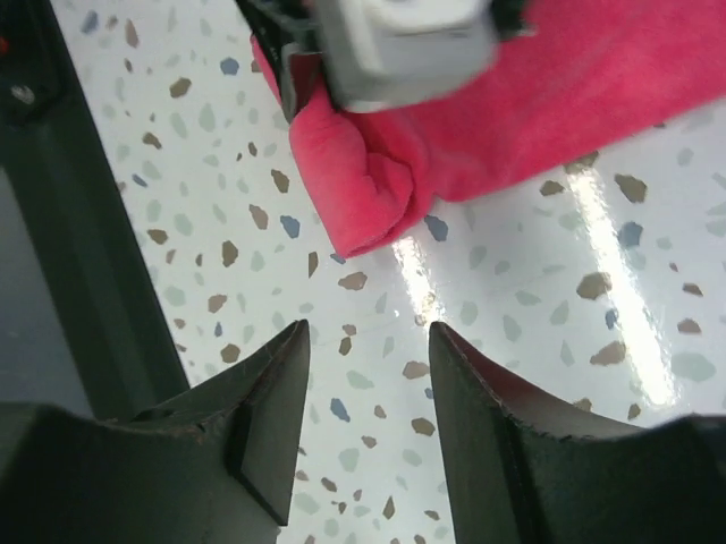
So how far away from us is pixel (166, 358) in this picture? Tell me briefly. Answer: In this image, the depth of pixel (166, 358) is roughly 365 millimetres.
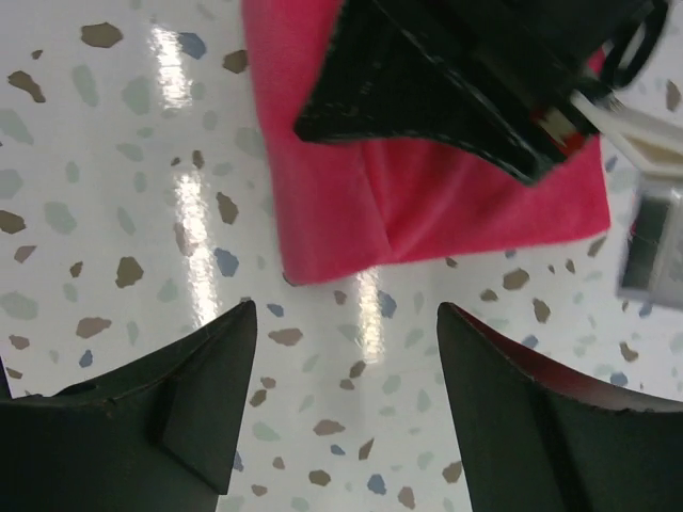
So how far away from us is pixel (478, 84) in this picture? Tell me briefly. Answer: In this image, the depth of pixel (478, 84) is roughly 139 millimetres.
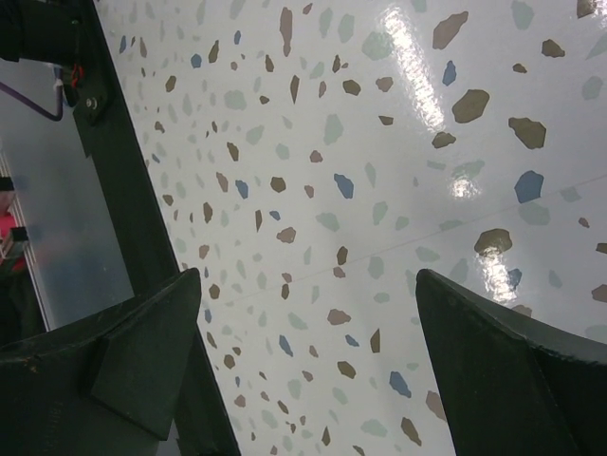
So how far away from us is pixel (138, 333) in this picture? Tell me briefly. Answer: In this image, the depth of pixel (138, 333) is roughly 96 millimetres.
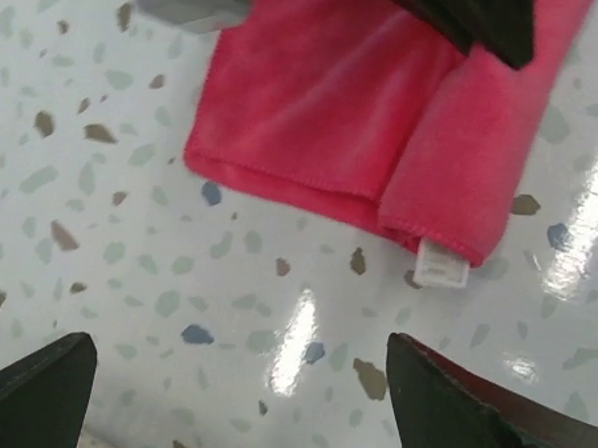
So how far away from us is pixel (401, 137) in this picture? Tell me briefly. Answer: In this image, the depth of pixel (401, 137) is roughly 282 millimetres.
